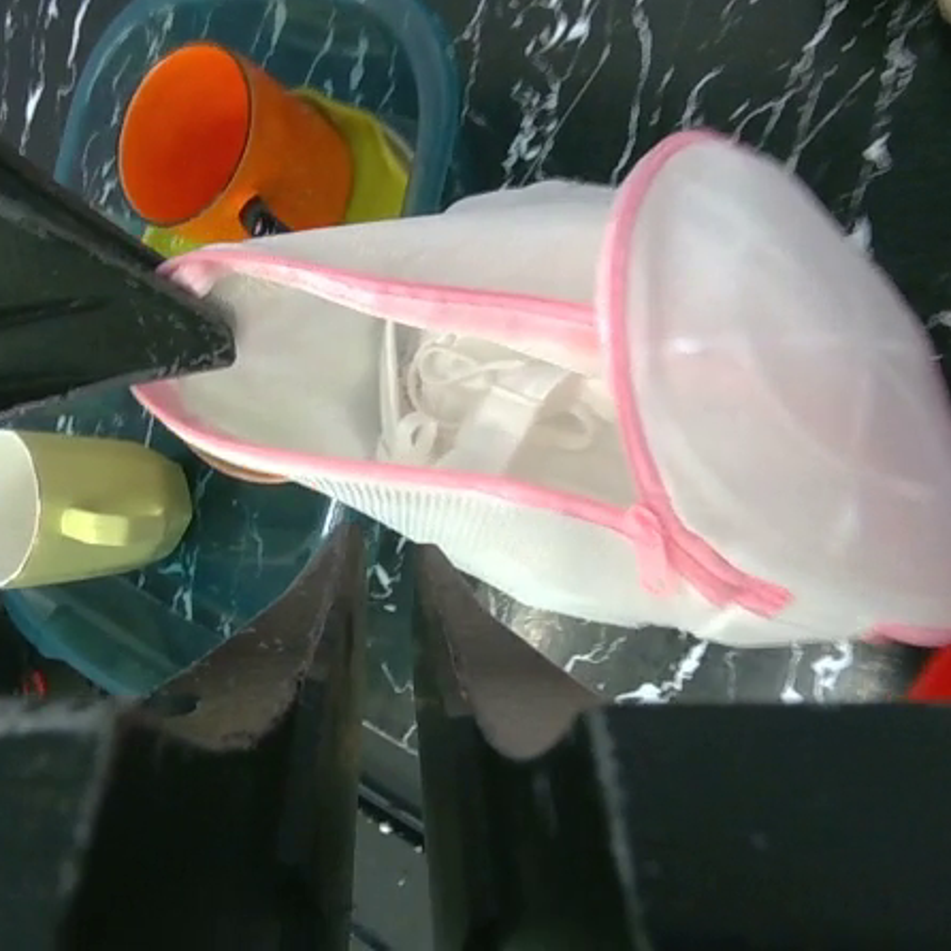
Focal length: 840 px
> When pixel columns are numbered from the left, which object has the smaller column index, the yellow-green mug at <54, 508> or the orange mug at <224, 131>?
The yellow-green mug.
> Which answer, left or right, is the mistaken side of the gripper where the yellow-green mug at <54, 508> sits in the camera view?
Right.
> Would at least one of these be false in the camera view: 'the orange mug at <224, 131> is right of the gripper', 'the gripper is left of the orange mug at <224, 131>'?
Yes.
